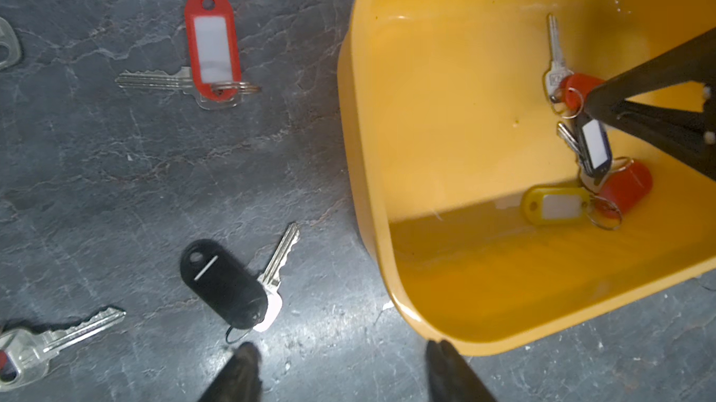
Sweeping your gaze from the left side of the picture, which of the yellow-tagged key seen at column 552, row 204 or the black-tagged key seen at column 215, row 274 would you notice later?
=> the yellow-tagged key
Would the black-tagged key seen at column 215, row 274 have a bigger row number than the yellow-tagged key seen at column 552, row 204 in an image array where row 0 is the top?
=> yes
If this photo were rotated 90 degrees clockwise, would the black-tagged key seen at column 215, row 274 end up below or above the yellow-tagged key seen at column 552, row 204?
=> above
